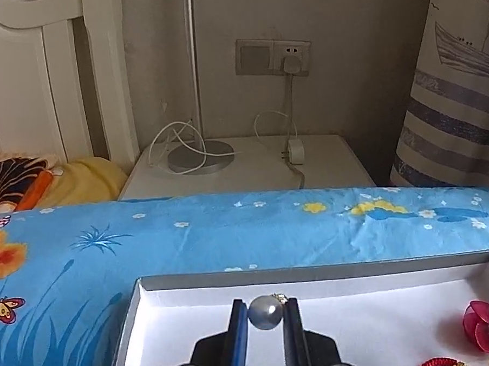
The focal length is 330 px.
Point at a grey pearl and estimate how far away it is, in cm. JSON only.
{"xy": [264, 314], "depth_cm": 12.1}
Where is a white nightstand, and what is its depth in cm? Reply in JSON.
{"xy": [250, 166], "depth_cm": 70.8}
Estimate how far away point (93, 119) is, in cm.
73.6
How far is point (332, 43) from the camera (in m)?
0.711
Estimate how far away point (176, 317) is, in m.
0.229
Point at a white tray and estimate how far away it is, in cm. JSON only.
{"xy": [376, 277], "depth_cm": 24.1}
